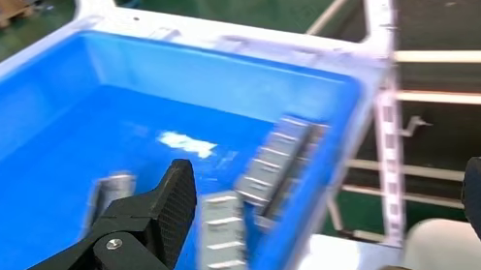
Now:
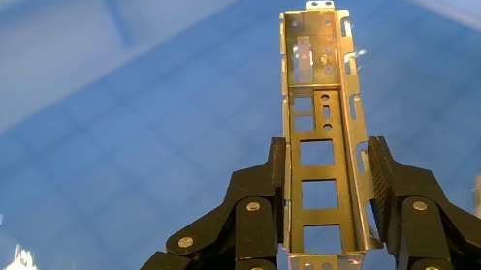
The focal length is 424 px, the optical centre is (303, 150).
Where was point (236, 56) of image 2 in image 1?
[48, 166]
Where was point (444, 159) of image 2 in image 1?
hidden
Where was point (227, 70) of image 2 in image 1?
[42, 177]
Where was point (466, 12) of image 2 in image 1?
[204, 100]
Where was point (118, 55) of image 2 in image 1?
out of view
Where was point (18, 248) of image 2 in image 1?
out of view
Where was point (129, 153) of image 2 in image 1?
out of view
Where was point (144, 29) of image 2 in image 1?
out of view
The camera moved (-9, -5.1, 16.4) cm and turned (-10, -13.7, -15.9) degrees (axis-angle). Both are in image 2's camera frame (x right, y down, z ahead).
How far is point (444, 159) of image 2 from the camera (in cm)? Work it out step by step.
In image 1: hidden, so can't triangulate
Depth by eye: about 24.3 cm
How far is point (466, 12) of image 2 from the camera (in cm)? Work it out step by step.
In image 1: (204, 100)
Lens distortion: small
Corrected for the turn = (204, 100) rotated by (10, 13.7, 15.9) degrees = (332, 13)
Disparity in x = 332 - 466 = -134 px
Pixels from centre = 332 - 303 = 29 px
Depth = (focal length * move right - pixels from centre * move ahead) / disparity = (424 * (-9) - 29 * 16.4) / (-134) = (-3816 - 475.6) / (-134) = -4291.6 / (-134) = 32.0 cm
